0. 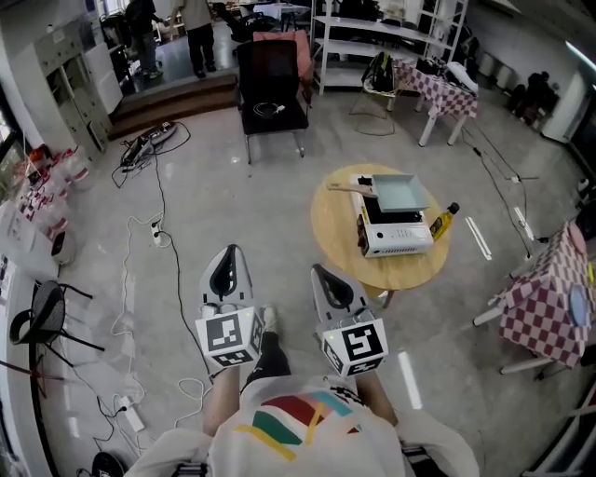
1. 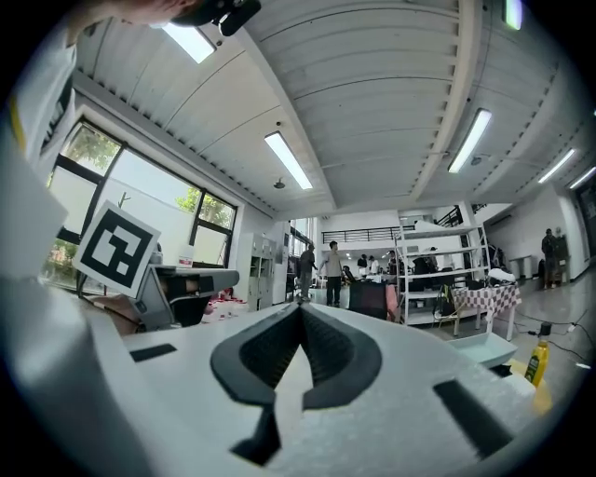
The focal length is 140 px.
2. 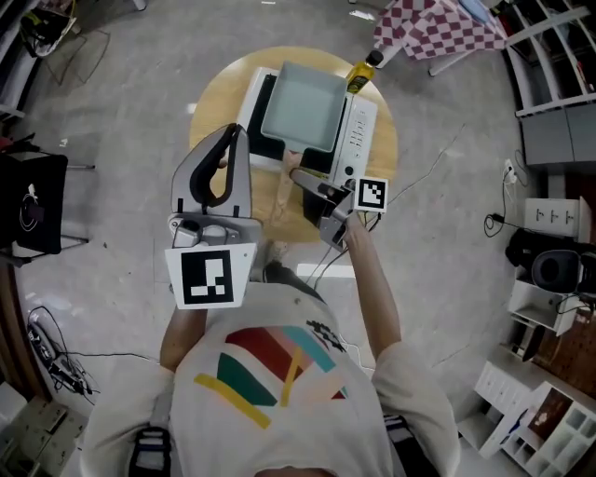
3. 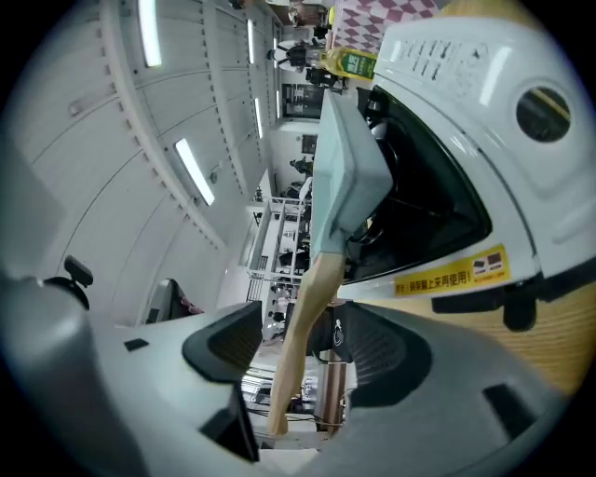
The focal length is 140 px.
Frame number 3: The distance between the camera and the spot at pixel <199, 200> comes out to 7.8 ft.
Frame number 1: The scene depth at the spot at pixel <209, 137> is 5.5 ft.
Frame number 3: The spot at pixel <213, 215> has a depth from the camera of 9.5 ft.
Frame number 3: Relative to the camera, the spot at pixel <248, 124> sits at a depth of 11.5 ft.
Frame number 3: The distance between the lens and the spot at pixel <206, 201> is 7.0 ft.
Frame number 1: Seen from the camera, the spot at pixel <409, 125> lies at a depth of 4.3 ft.
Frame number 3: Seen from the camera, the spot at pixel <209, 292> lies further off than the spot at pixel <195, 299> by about 1.3 ft.
